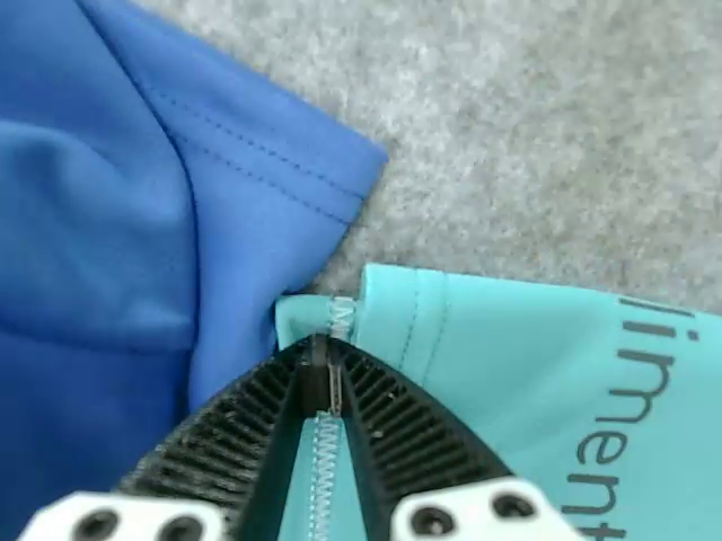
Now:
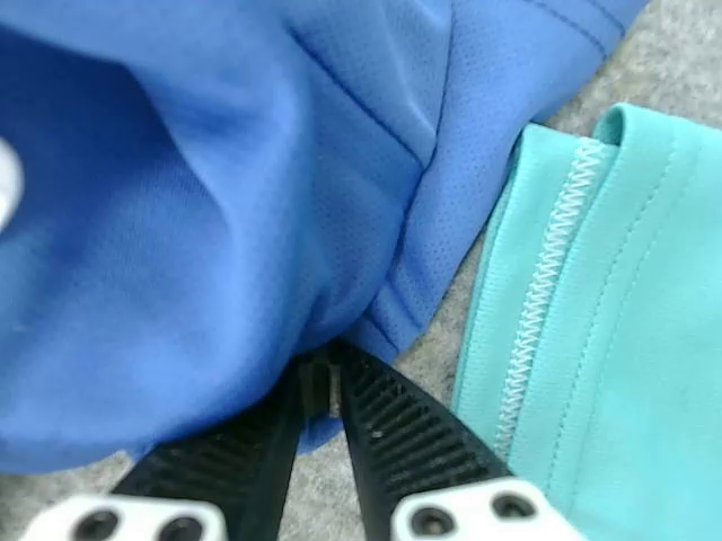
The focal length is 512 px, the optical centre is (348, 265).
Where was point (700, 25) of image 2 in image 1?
[455, 163]
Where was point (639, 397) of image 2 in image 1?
hidden
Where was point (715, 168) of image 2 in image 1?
[476, 318]
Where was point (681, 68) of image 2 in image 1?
[443, 207]
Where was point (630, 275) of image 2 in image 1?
hidden
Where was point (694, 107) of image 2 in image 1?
[463, 243]
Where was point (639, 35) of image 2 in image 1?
[391, 184]
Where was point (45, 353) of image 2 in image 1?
out of view
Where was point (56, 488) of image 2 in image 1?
out of view
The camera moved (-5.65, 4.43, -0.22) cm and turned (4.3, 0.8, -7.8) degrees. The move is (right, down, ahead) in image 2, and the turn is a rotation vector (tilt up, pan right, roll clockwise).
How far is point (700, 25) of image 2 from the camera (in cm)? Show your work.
Same point in image 1: (455, 163)
Lens distortion: small
With the camera's turn undone = (455, 163) rotated by (-4.3, -0.8, 7.8) degrees = (457, 217)
Disparity in x = 457 − 700 = -243 px
Pixels from centre = 457 − 348 = 109 px
Depth = (focal length × move right − pixels from centre × move ahead) / disparity = (512 × (-5.65) − 109 × (-0.22)) / (-243) = (-2892.8 − (-23.98)) / (-243) = -2868.82 / (-243) = 11.8 cm
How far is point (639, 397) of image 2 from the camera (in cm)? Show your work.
Same point in image 1: hidden, so can't triangulate
Depth by eye ≈ 12.7 cm
